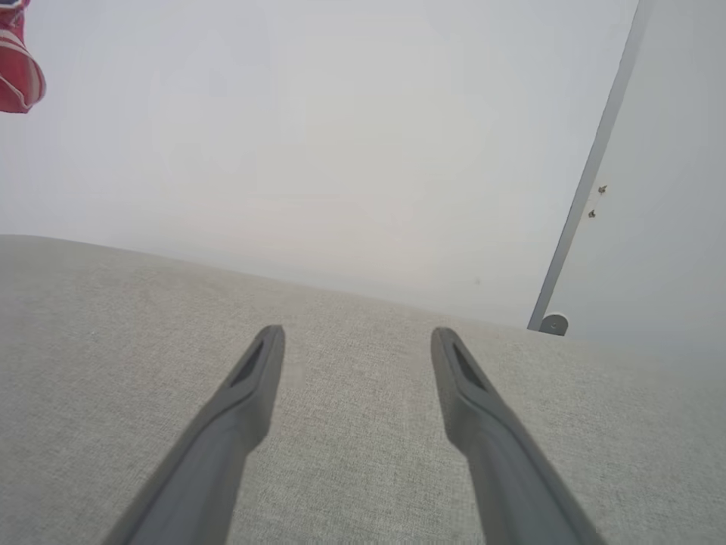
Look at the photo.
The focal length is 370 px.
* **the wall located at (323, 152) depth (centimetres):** 54
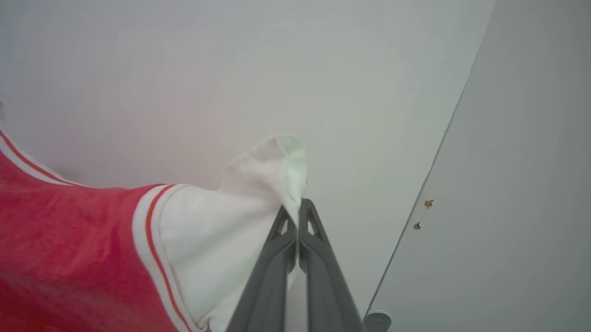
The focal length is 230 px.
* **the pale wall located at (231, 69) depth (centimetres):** 24
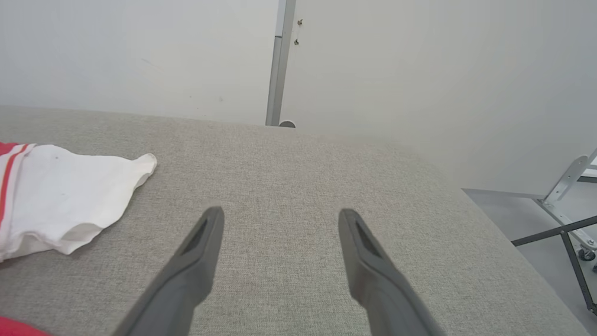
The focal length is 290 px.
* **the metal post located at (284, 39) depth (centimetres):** 57
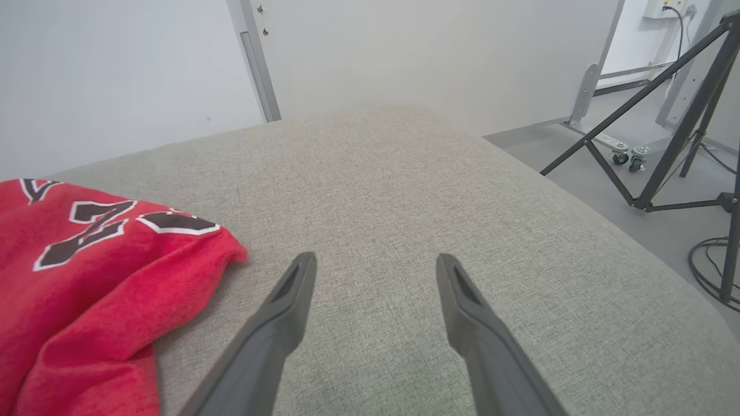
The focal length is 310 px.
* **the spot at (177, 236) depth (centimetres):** 17
